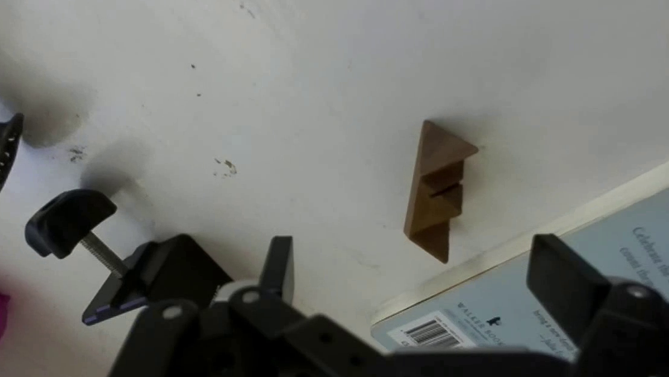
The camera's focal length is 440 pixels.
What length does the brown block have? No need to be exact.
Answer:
Best guess, 5 cm.
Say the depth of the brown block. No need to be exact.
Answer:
It's roughly 19 cm from the lens.
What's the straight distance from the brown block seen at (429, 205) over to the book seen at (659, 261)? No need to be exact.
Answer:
12 cm
